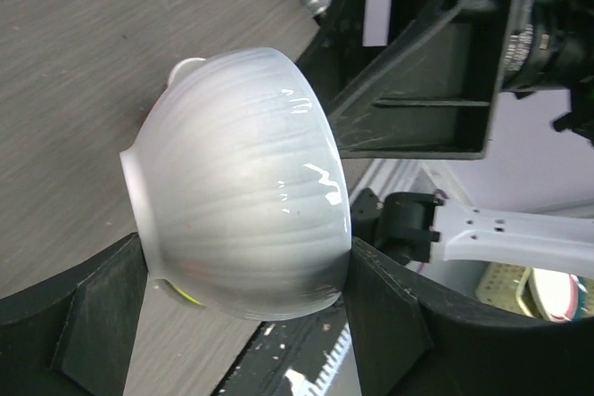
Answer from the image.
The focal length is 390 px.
Quick check: the white bowl @ x=234, y=172 wider than 30 millimetres?
yes
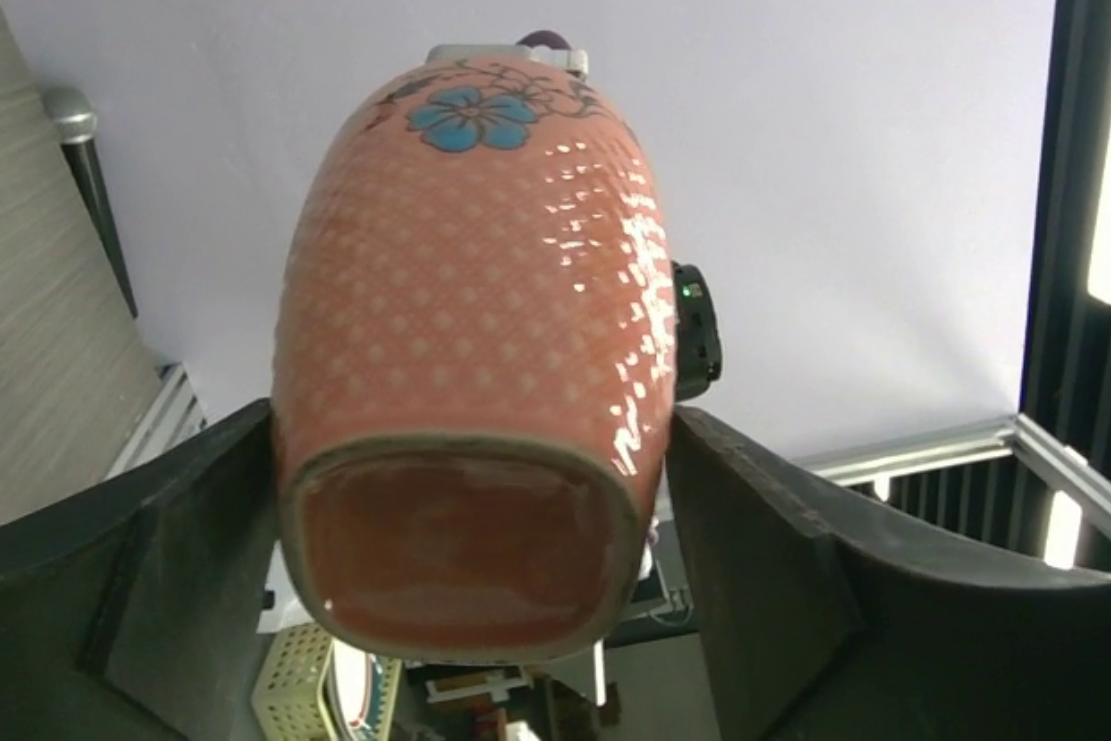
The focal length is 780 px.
Quick check: the salmon-pink mug wider than 140 millimetres?
no
